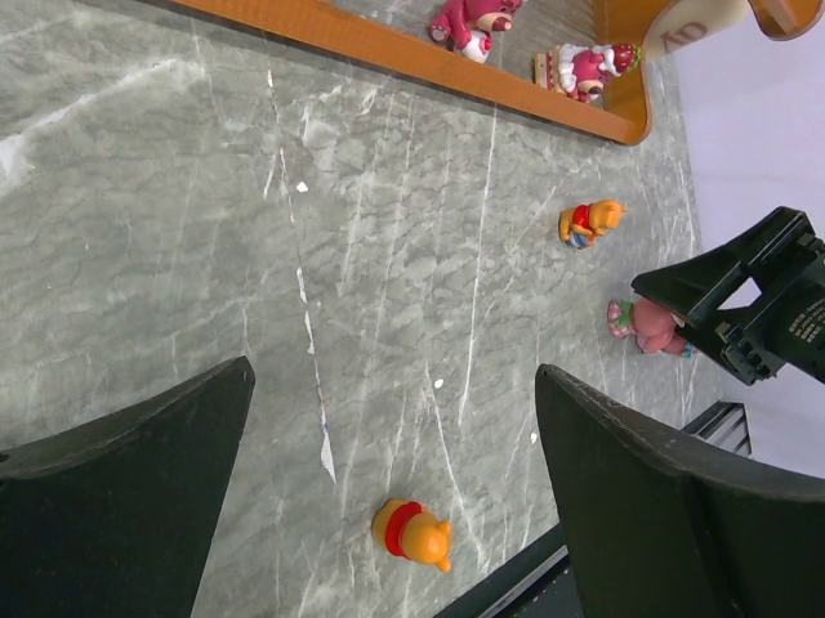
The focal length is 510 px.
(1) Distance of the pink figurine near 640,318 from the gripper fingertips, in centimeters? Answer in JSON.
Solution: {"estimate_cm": 36.5}
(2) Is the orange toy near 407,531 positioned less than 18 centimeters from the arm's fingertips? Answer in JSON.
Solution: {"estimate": true}
